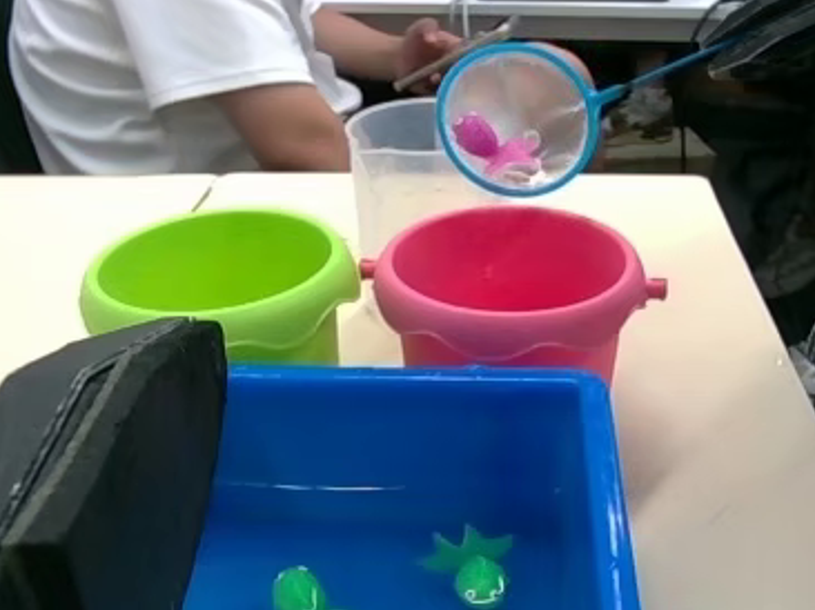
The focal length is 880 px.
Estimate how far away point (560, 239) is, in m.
0.419
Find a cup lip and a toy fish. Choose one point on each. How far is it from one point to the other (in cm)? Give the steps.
Cup lip: pixel (341, 286), depth ≈ 37.2 cm
Toy fish: pixel (297, 597), depth ≈ 30.5 cm
Gap in the image plane ≈ 11.5 cm
Depth gap = 37.2 − 30.5 = 6.7 cm
Straight-line distance = √(gap in the image plane² + depth gap²) = √(11.5² + 6.7²) = 13.3 cm
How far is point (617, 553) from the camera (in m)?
0.256
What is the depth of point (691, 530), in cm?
36.8
